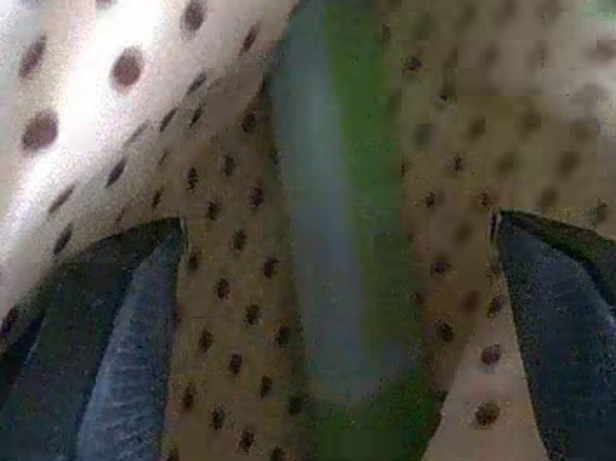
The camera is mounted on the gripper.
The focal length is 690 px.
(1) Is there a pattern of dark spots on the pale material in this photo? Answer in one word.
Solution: Yes
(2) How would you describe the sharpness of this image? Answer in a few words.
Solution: Blurry, grainy and low quality
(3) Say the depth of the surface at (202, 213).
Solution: Roughly 13.8 cm
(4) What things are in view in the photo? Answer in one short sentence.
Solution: There are two dark gripper fingers, a blurry green upright object and pale material with dark spots.
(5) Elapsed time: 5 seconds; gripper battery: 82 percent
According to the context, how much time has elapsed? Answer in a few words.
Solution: 5 seconds
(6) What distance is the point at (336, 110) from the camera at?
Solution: Roughly 13.4 cm
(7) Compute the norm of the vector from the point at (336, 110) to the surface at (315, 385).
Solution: Roughly 5.3 cm
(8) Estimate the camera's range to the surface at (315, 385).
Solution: Roughly 13.3 cm
